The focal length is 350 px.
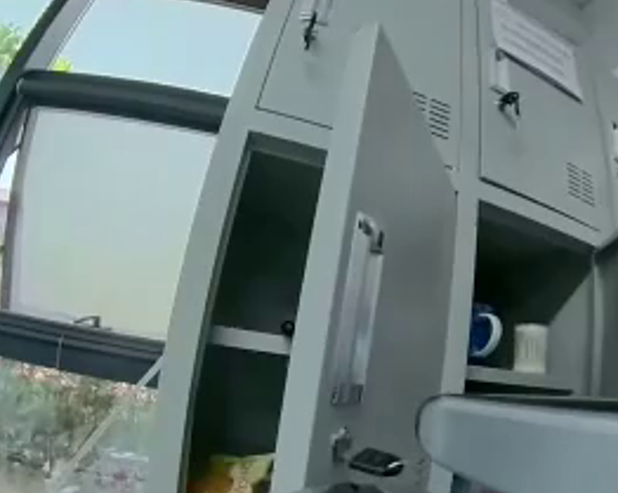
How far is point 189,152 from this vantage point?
4.220 ft

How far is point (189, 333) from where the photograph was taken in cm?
33.3

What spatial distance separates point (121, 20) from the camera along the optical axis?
1416 millimetres

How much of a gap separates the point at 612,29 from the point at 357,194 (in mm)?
2070

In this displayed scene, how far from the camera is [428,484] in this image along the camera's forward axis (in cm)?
32.0

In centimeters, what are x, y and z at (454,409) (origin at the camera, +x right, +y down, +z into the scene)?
(5.1, 5.7, 11.1)

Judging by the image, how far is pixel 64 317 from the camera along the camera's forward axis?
3.592 feet

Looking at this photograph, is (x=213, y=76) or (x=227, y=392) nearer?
(x=227, y=392)

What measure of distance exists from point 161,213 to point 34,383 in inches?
29.31

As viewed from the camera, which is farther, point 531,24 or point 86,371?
point 86,371

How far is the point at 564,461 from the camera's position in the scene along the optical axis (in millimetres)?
76

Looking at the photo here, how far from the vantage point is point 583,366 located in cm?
44.8

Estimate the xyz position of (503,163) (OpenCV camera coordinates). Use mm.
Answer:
(274, -128, 470)

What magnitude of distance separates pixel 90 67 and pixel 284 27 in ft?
4.178

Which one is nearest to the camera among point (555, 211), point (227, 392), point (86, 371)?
point (555, 211)

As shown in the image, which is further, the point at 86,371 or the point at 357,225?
the point at 86,371

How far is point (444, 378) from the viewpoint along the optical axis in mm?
362

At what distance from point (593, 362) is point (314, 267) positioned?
52.2 cm

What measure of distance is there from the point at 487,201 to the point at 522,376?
26.3cm

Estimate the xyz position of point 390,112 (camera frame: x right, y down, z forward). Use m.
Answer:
(0.056, -0.098, 0.251)

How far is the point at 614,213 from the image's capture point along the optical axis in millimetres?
503

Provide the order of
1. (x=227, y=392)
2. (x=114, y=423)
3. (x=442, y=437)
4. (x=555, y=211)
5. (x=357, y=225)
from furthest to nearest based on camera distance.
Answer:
(x=114, y=423) → (x=227, y=392) → (x=555, y=211) → (x=357, y=225) → (x=442, y=437)

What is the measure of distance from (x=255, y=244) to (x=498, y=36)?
0.566 m
